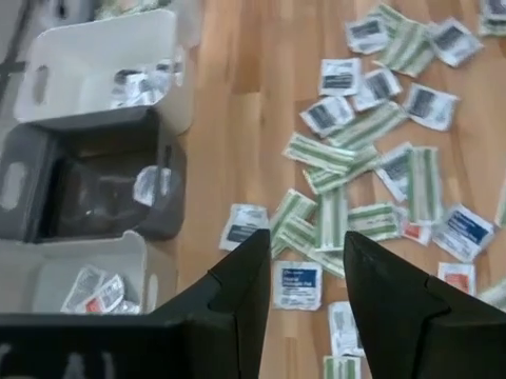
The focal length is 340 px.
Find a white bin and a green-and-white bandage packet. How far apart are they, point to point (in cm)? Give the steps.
White bin: pixel (20, 274), depth ≈ 38.6 cm
Green-and-white bandage packet: pixel (325, 157), depth ≈ 39.4 cm
Gap across the image ≈ 37.3 cm
Depth gap = 39.4 - 38.6 = 0.8 cm
Distance = √(gap across the image² + depth gap²) = √(37.3² + 0.8²) = 37.3 cm
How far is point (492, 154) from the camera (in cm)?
36.3
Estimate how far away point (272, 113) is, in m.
0.43
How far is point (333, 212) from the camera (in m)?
0.37
